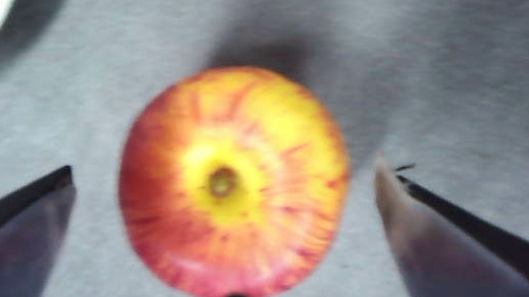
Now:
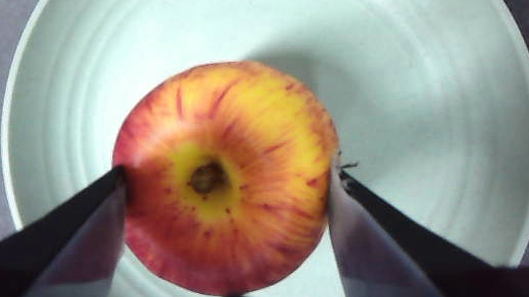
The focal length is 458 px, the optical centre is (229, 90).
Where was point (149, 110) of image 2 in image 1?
moved
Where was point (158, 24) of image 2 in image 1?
out of view
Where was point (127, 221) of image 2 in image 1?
moved
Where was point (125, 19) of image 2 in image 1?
out of view
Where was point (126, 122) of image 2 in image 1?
moved
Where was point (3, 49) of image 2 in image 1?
out of view
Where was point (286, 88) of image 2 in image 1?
moved
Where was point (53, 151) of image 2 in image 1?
out of view
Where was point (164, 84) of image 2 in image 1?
moved
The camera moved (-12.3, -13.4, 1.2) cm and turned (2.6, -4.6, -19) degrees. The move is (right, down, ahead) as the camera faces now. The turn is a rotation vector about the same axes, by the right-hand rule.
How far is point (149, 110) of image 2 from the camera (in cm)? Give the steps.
In image 1: it moved, so can't triangulate
Depth by eye ≈ 12.8 cm
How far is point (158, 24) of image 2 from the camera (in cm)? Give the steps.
In image 1: out of view, so can't triangulate
Depth by eye ≈ 19.2 cm
